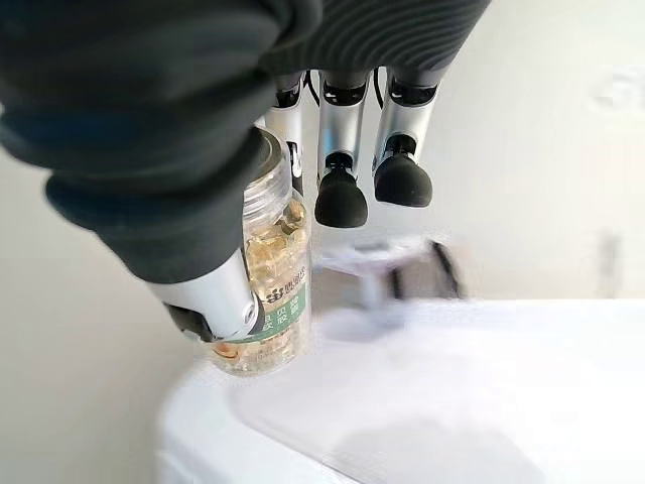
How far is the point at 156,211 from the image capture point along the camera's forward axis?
48 millimetres

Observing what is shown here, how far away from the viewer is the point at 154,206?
4.8 cm

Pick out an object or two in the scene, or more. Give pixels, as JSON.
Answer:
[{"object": "bottle", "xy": [270, 293]}]

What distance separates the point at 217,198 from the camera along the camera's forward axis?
0.052m

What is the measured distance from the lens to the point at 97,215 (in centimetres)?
4.6

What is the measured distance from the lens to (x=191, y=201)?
0.050 metres
